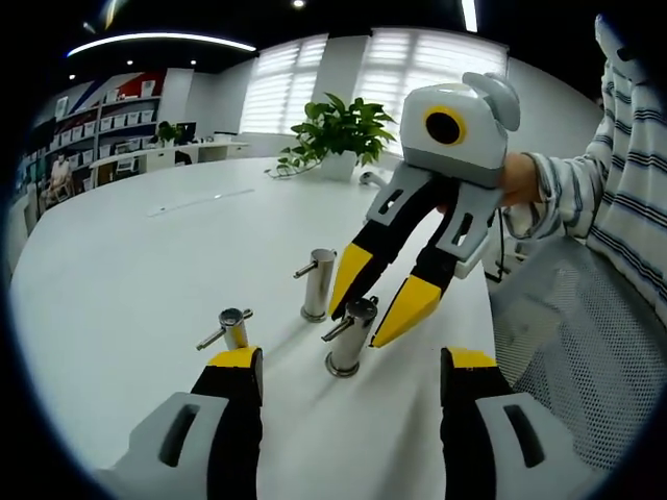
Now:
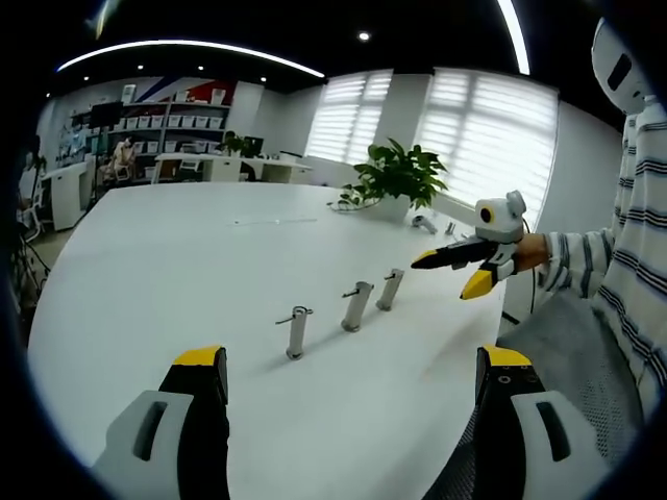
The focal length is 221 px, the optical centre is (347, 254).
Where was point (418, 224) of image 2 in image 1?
[366, 181]
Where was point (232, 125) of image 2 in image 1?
[164, 115]
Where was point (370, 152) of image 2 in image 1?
[307, 111]
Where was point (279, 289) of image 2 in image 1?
[214, 280]
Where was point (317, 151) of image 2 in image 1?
[252, 126]
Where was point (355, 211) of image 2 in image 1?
[297, 175]
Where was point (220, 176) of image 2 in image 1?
[154, 168]
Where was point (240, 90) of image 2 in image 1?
[169, 77]
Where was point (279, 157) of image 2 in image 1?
[214, 139]
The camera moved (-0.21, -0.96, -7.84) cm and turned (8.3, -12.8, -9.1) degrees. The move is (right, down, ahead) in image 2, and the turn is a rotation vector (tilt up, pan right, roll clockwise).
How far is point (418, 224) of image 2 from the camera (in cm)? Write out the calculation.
Same point in image 1: (366, 181)
Lens distortion: small
Corrected for the turn = (366, 181) rotated by (-8.3, 12.8, 9.1) degrees = (425, 220)
Shift in x = 425 - 418 = 7 px, too small to triangulate
Depth ≈ 96.4 cm
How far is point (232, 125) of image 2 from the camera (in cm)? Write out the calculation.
Same point in image 1: (164, 115)
Lens distortion: too large to triangulate
Depth ≈ 393.7 cm
